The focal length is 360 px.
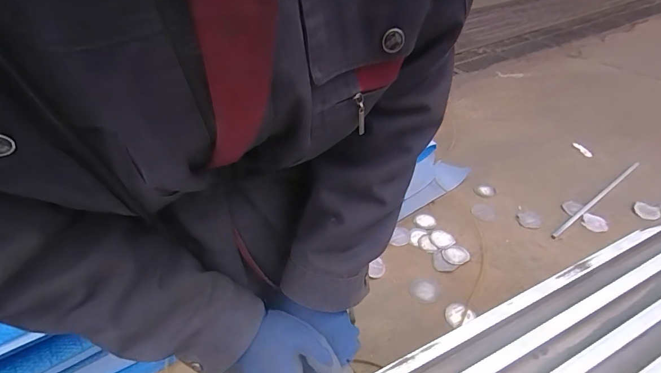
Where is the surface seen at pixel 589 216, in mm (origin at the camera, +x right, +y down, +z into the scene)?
(1149, 134, 1614)

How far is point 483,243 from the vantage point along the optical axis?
61.18 inches

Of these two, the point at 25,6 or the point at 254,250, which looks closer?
the point at 25,6

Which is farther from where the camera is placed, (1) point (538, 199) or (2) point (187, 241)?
(1) point (538, 199)

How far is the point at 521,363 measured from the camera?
53.4 centimetres

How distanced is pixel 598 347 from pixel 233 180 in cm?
55.0

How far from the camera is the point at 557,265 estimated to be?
4.729ft

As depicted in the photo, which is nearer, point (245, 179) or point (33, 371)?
point (245, 179)

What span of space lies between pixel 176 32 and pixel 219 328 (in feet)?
0.96

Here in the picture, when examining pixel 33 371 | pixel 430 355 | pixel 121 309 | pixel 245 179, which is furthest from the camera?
pixel 33 371

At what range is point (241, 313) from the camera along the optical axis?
0.38 metres

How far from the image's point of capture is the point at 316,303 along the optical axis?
40.5 centimetres

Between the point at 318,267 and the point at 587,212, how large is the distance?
5.603ft

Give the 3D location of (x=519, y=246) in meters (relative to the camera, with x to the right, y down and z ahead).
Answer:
(0.813, 0.257, 1.567)

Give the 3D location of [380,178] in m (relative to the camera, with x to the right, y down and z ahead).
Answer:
(0.052, -0.008, 0.376)

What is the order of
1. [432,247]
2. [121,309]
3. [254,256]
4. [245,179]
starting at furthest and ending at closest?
[432,247] → [254,256] → [245,179] → [121,309]

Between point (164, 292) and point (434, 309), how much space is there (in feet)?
3.92

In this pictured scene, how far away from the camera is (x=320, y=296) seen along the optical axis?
15.87 inches

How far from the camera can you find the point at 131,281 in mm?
330

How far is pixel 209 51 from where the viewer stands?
168 millimetres

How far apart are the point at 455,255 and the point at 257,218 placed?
1295 millimetres

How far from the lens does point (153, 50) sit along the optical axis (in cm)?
16.2

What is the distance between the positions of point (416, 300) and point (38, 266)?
128.0 centimetres
